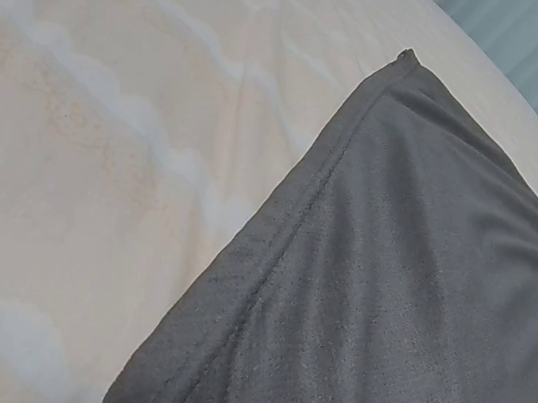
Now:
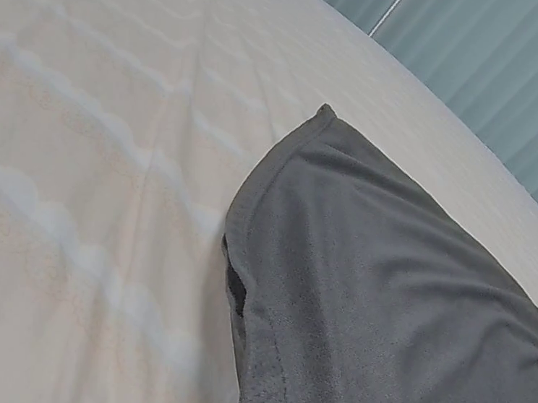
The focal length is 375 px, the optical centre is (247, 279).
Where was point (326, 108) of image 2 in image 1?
[409, 53]
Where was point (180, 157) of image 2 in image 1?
[273, 74]
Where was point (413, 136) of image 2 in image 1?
[483, 99]
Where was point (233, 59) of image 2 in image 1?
out of view
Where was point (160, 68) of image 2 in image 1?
out of view
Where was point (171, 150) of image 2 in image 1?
[263, 65]
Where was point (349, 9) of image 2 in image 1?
out of view
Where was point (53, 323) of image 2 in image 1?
[138, 233]
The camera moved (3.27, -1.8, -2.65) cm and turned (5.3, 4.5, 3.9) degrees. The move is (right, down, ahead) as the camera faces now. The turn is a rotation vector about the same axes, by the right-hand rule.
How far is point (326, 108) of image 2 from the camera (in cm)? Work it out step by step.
Match in image 1: (409, 53)
Lens distortion: too large to triangulate
Depth ≈ 37.5 cm
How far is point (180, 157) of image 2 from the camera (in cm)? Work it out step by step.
Match in image 1: (273, 74)
Lens distortion: too large to triangulate
Depth ≈ 22.0 cm
